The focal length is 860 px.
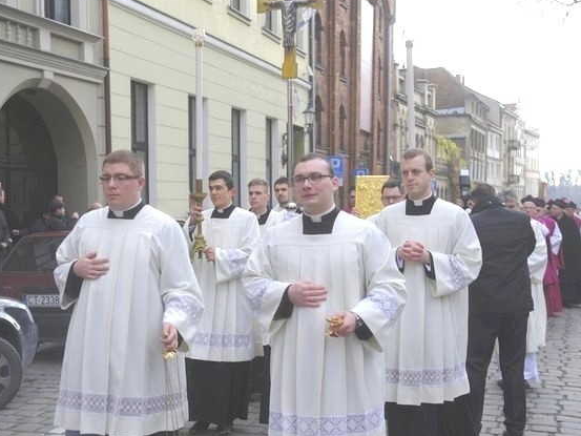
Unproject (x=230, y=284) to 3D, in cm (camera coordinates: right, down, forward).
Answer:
(-50, 55, 716)

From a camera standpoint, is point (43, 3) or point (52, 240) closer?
point (52, 240)

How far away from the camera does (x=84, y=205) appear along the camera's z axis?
54.3 ft

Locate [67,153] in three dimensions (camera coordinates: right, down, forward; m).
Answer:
(-4.24, -1.22, 16.50)

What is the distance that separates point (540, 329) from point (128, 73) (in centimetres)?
1073

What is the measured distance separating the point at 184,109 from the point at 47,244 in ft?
32.2

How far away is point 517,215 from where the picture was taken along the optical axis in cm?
653

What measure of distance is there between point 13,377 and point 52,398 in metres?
0.54

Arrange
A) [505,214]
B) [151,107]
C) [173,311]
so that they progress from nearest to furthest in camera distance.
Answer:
[173,311] → [505,214] → [151,107]

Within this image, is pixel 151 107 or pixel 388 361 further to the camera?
pixel 151 107

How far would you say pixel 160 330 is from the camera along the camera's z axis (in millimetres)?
4753

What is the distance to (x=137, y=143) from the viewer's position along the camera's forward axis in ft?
59.1

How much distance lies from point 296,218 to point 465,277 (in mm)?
1527

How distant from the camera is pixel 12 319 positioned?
7.98m

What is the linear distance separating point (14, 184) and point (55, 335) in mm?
6449

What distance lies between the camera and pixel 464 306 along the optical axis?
582 centimetres

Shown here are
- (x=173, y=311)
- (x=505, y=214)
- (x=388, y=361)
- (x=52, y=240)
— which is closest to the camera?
(x=173, y=311)

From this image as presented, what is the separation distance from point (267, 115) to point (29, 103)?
34.3 feet

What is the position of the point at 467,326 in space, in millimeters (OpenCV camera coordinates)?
(1202, 737, 5858)

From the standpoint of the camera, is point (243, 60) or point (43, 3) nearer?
point (43, 3)

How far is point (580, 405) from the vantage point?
810 cm

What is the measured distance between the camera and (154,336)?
186 inches

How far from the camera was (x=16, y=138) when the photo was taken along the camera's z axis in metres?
15.8
